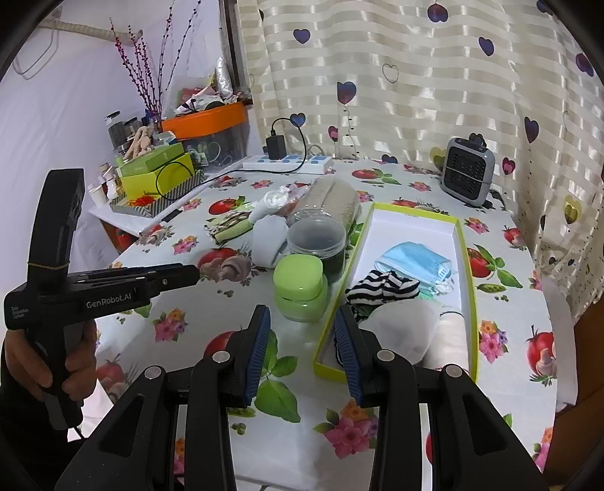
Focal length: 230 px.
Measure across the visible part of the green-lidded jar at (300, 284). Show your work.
Physical size ≈ 7.2 cm
Opposite edges: (300, 254), (300, 321)
Apparent size = 321 - 254 = 67 px
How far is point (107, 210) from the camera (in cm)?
66.8
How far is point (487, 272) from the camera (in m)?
0.261
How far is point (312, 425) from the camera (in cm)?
16.3
